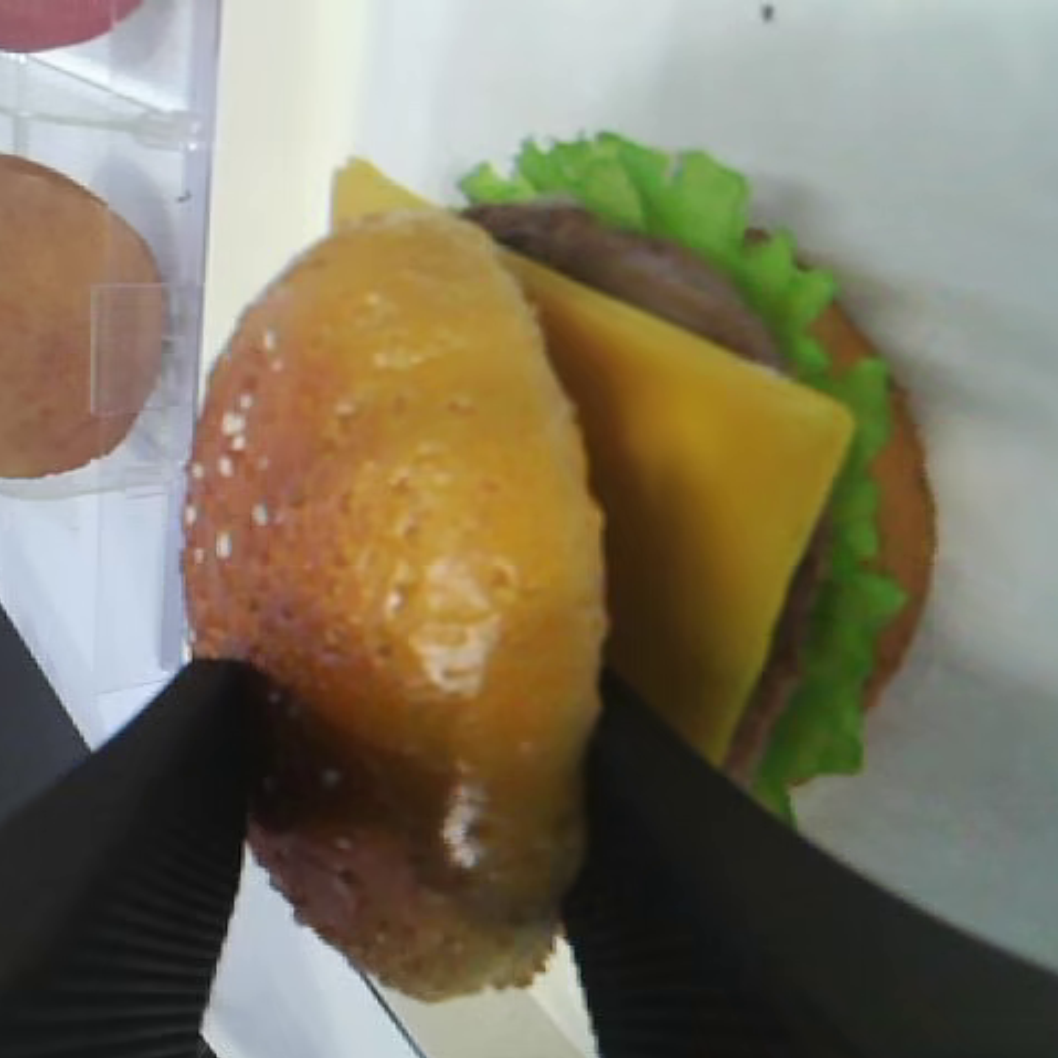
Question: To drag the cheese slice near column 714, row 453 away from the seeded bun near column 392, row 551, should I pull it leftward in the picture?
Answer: no

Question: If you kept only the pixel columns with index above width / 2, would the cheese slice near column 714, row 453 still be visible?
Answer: yes

